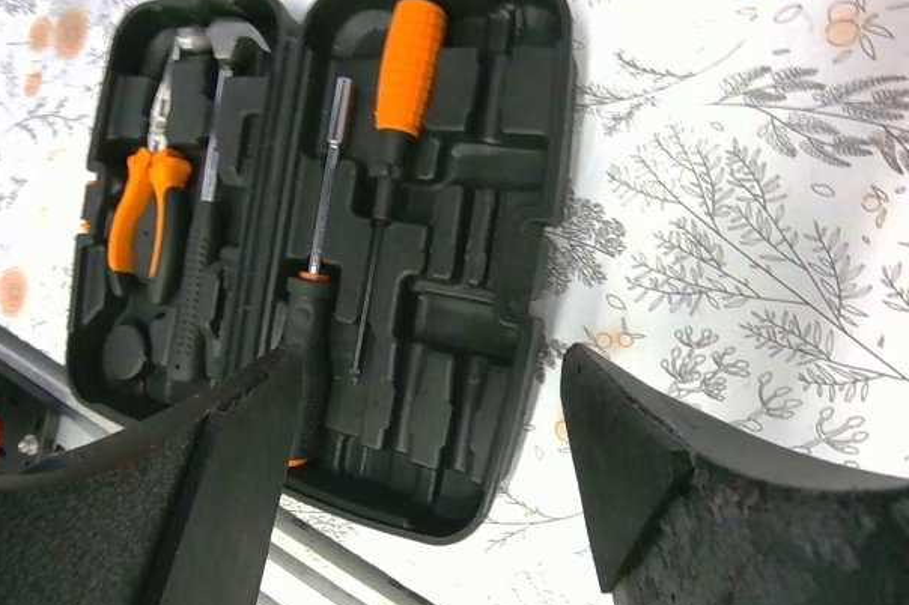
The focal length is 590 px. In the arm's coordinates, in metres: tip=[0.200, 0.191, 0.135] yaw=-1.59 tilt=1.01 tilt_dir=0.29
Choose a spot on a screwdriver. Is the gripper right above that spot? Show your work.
Screwdriver: at (416, 35)
Spot straight below the gripper: (542, 344)
Error right in the image: about -0.057 m
Error up in the image: about 0.141 m
Image right, in the arm's axes = (cos(yaw), sin(yaw)) = (cos(-1.59), sin(-1.59)) = (-0.019, -1.000)
Image up, in the arm's axes = (-sin(yaw), cos(yaw)) = (1.000, -0.019)
Move = error right * image right + error up * image up = -0.057 * (-0.019, -1.000) + 0.141 * (1.000, -0.019) = (0.142, 0.054) m
New position = tip + move = (0.200, 0.191) + (0.142, 0.054) = (0.342, 0.245) m
Length of the move = sqrt(0.142^2 + 0.054^2) = 0.152 m
Lined up (within 0.02 m)? 0.152 >= 0.02, so no
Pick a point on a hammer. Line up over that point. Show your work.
Hammer: at (221, 36)
Spot straight below the gripper: (542, 344)
Error right in the image: about -0.183 m
Error up in the image: about 0.171 m
Image right, in the arm's axes = (cos(yaw), sin(yaw)) = (cos(-1.59), sin(-1.59)) = (-0.019, -1.000)
Image up, in the arm's axes = (-sin(yaw), cos(yaw)) = (1.000, -0.019)
Move = error right * image right + error up * image up = -0.183 * (-0.019, -1.000) + 0.171 * (1.000, -0.019) = (0.174, 0.180) m
New position = tip + move = (0.200, 0.191) + (0.174, 0.180) = (0.374, 0.371) m
Length of the move = sqrt(0.174^2 + 0.180^2) = 0.250 m
Lined up to begin with (within 0.02 m)? 0.250 >= 0.02, so no
